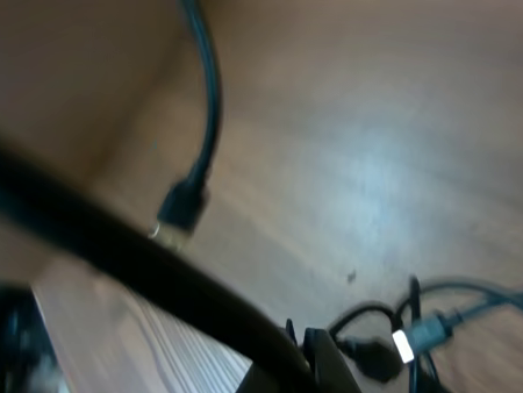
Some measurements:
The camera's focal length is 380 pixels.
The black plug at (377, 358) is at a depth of 35 centimetres.
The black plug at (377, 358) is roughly 5 centimetres across.
